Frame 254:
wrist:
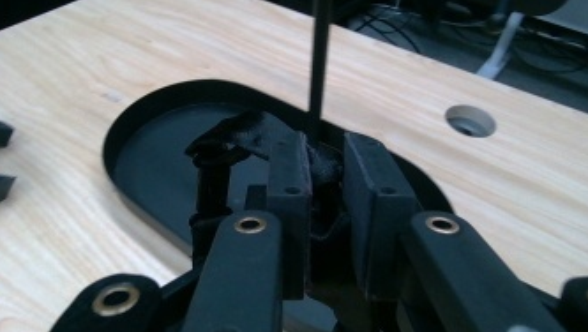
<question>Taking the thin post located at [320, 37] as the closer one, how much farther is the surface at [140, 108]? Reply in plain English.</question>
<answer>By about 9.5 cm.</answer>
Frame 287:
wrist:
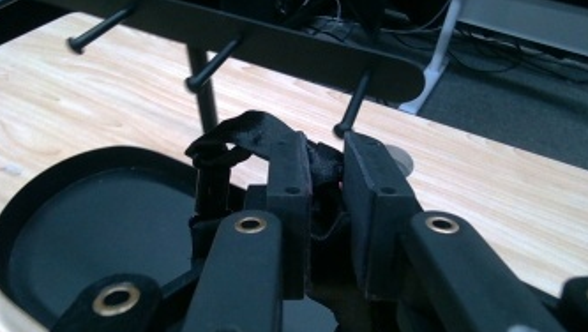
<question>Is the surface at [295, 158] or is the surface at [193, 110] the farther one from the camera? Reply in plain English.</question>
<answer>I'd go with the surface at [193, 110].</answer>
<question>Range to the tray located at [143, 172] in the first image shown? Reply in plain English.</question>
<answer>I'd estimate 32.6 cm.</answer>
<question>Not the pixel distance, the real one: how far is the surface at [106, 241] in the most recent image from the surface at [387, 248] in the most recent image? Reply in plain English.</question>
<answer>That's roughly 29.6 cm.</answer>
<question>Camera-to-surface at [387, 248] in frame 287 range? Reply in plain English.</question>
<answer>Around 7.9 cm.</answer>
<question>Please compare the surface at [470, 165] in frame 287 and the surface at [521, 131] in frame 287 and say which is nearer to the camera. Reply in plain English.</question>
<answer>It's the surface at [470, 165] in frame 287.</answer>
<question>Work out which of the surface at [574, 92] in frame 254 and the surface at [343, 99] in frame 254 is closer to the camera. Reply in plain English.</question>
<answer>That's the surface at [343, 99] in frame 254.</answer>
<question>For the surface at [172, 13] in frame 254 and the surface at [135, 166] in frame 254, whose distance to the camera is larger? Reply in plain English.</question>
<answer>The surface at [172, 13] in frame 254 is further.</answer>
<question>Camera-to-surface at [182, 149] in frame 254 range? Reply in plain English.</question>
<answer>The camera is 34.4 cm from the surface at [182, 149] in frame 254.</answer>
